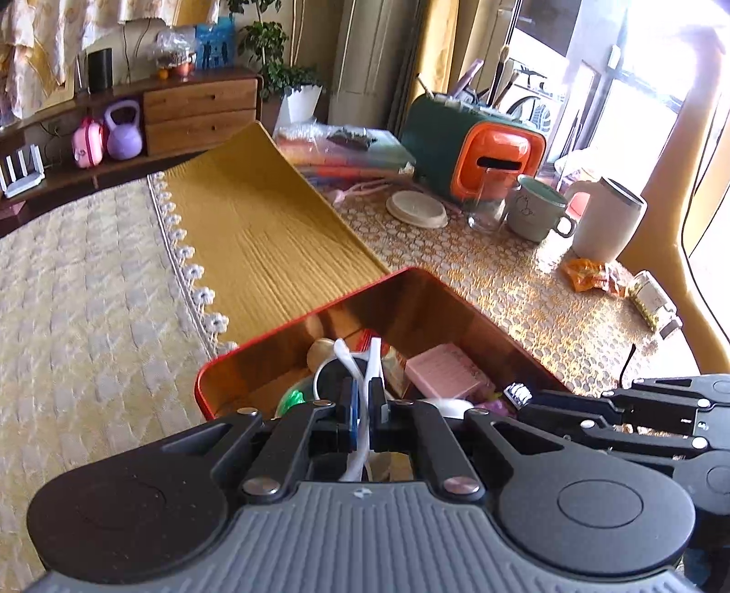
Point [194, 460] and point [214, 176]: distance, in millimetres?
about 445 mm
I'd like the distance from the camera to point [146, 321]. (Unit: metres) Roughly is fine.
about 0.25 m
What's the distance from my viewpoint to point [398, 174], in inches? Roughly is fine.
about 19 in
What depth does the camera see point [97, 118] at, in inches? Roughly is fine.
about 38 in
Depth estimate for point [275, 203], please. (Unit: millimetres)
about 394 mm
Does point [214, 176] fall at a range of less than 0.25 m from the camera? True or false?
false
